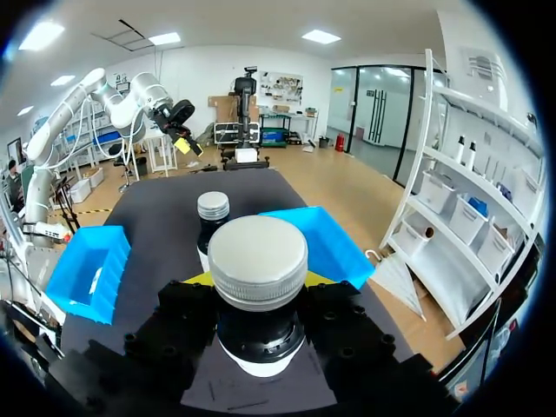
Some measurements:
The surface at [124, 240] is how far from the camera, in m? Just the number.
0.33
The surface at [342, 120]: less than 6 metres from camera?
Yes
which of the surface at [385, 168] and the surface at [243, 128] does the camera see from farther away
surface at [385, 168]
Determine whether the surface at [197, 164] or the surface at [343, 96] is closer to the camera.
surface at [197, 164]
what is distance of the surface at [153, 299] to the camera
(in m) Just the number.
0.27
